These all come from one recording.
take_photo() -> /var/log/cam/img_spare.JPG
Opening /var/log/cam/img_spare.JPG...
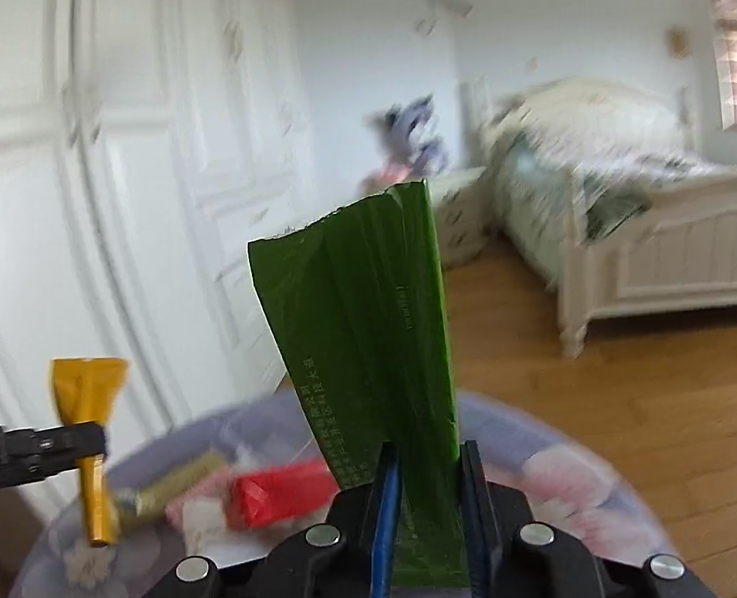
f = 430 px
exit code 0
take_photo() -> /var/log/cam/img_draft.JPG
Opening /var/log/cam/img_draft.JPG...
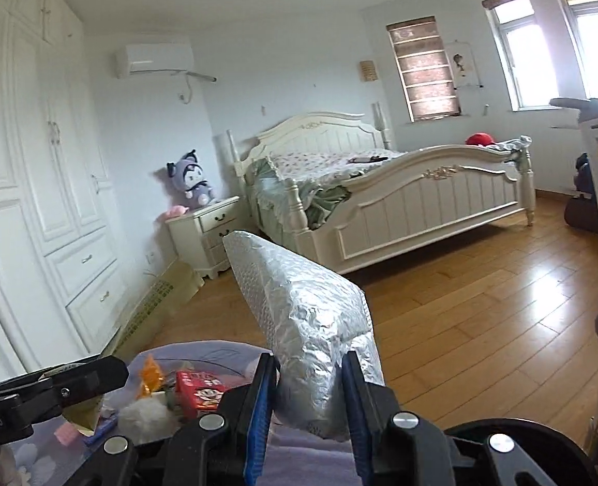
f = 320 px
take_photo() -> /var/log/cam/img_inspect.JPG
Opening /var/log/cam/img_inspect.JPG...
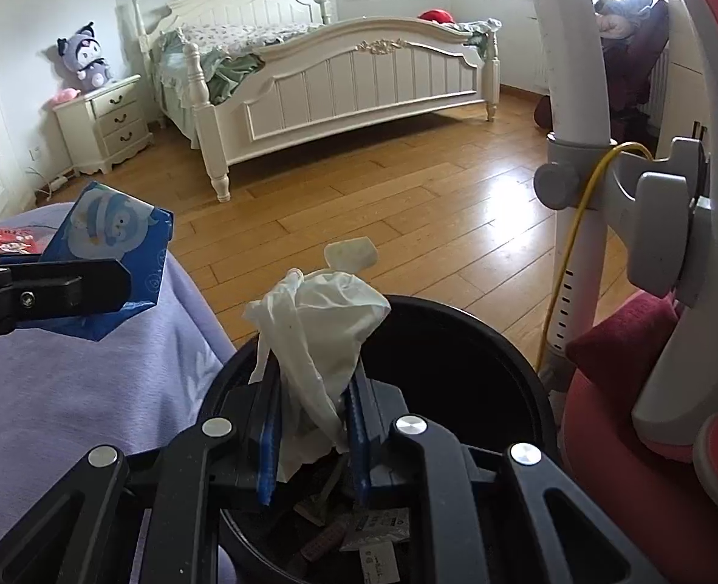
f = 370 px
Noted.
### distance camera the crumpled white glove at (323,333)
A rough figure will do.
about 0.1 m

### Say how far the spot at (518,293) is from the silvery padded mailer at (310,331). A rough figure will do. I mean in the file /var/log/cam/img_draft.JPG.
about 1.6 m

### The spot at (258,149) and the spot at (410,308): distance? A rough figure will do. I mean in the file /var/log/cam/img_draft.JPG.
about 2.6 m

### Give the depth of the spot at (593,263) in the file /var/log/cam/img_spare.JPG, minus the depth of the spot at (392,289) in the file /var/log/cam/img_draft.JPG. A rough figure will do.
-0.3 m

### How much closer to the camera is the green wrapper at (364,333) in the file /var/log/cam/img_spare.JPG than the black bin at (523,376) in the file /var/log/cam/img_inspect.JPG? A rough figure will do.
0.2 m

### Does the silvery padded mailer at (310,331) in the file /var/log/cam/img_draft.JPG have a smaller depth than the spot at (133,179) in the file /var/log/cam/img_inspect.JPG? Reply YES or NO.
YES

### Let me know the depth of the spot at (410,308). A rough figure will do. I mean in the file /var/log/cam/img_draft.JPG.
about 1.4 m

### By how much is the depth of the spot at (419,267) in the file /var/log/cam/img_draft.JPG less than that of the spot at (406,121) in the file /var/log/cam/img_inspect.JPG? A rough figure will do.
0.4 m

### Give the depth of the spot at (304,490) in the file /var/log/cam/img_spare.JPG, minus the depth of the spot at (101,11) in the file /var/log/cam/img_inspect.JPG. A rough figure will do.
-1.6 m

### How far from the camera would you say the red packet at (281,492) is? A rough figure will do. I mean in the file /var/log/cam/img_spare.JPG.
about 0.2 m

